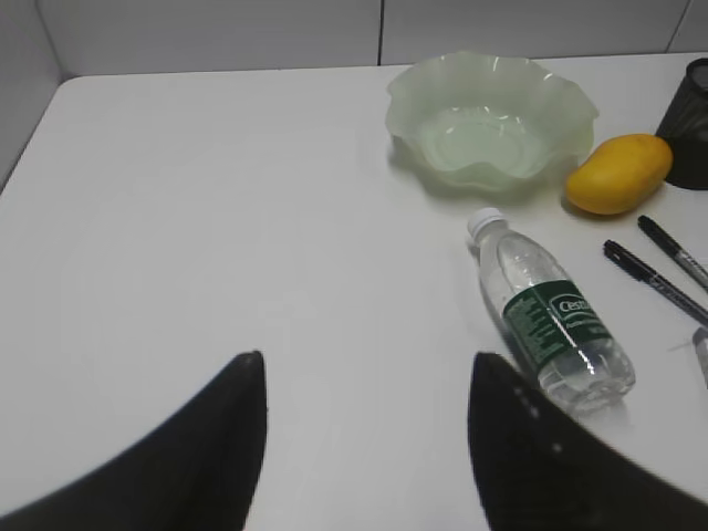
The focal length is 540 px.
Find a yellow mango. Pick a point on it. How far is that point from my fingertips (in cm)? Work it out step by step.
Where the fingertips would meet: pixel (366, 406), depth ~ 12.0 cm
Yellow mango: pixel (631, 165), depth ~ 48.6 cm
Ahead = object depth - fingertip depth = 48.6 - 12.0 = 36.6 cm
Right of the fingertips ~ 24.3 cm
Down from the fingertips ~ -10.7 cm
Distance = sqrt(ahead**2 + right**2 + down**2) = sqrt(36.6**2 + 24.3**2 + (-10.7)**2) = 45.2 cm
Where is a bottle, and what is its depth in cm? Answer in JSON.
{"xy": [583, 370], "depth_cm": 35.2}
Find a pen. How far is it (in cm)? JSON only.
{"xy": [633, 266], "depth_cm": 46.6}
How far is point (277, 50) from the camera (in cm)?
67.8
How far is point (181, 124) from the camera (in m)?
0.61
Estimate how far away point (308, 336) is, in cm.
41.7
